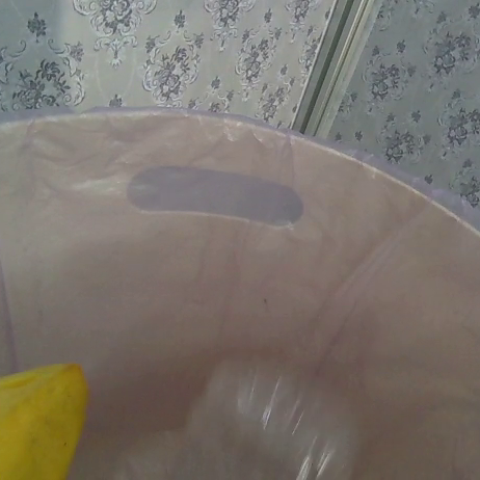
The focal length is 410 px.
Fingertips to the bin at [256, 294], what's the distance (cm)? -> 16.5 centimeters from the fingertips.
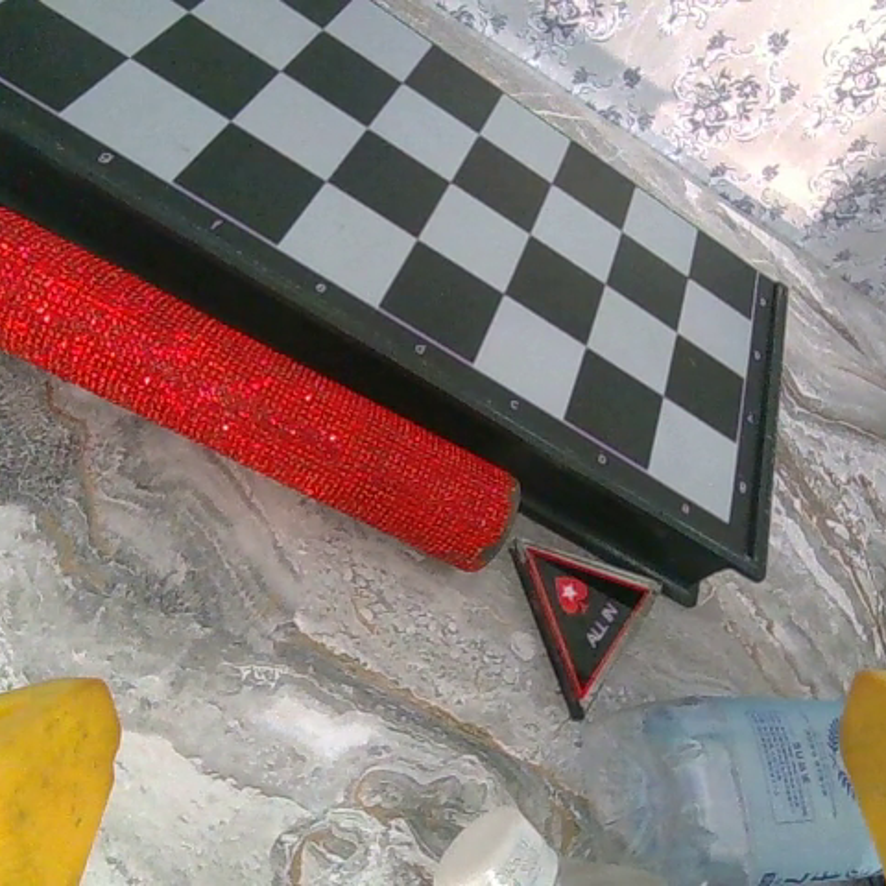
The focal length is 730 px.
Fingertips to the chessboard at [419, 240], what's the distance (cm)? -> 21.7 centimeters from the fingertips.
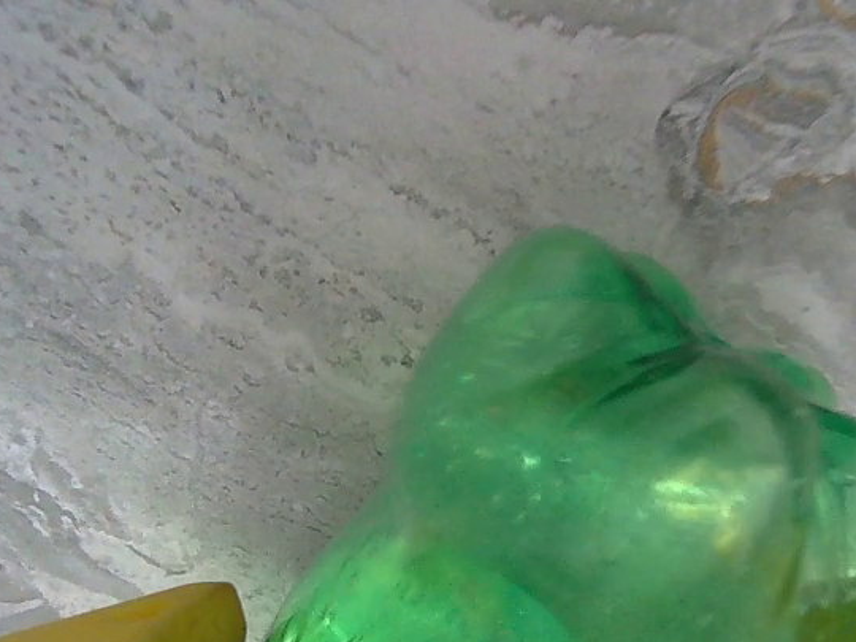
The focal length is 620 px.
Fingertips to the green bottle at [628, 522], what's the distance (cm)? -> 3.5 centimeters from the fingertips.
